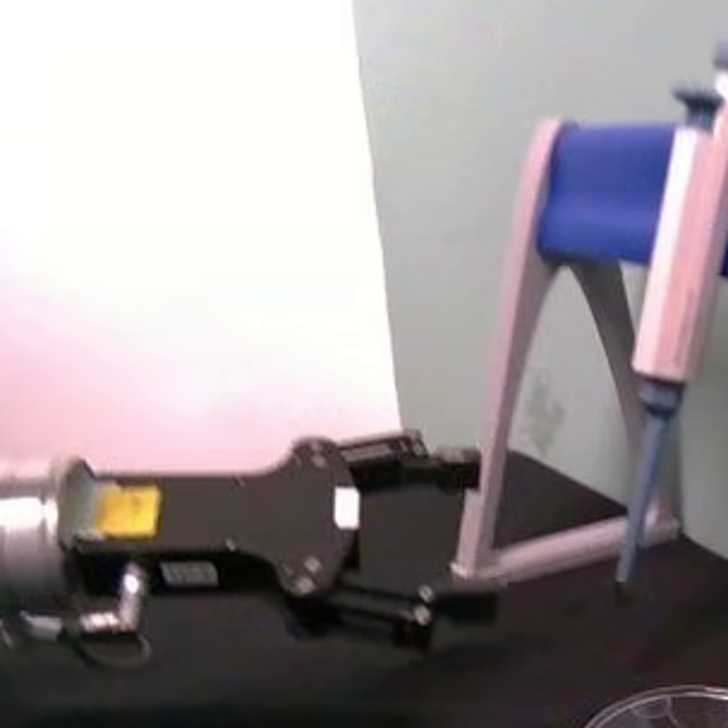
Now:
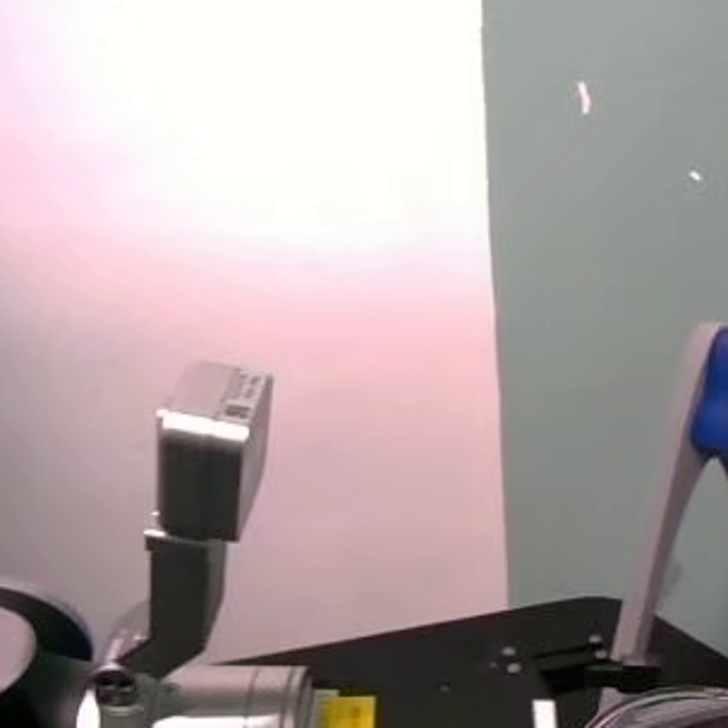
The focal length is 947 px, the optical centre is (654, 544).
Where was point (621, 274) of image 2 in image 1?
[485, 96]
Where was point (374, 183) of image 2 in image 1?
[219, 5]
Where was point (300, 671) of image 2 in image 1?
[68, 458]
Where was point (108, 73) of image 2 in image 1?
out of view
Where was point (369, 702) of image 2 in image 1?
[152, 494]
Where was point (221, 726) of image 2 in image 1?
out of view
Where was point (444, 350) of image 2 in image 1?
[314, 197]
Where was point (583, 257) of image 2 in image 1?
[446, 81]
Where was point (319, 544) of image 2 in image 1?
[194, 409]
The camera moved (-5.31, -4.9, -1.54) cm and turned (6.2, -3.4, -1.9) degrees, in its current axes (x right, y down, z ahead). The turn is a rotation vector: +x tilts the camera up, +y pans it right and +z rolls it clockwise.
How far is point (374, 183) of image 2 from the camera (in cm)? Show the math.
In image 1: (219, 5)
Lens distortion: too large to triangulate
Estimated depth: about 98.4 cm
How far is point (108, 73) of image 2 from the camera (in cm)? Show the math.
In image 1: out of view, so can't triangulate
Estimated depth: about 85.2 cm
